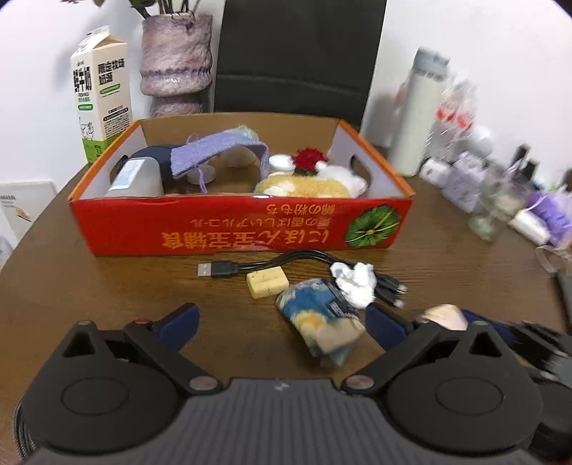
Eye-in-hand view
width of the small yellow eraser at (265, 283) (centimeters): 2
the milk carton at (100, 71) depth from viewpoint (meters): 0.25
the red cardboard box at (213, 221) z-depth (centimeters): 21
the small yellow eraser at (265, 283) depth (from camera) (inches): 8
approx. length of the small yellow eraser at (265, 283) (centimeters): 3
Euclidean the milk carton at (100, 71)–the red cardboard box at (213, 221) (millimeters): 304
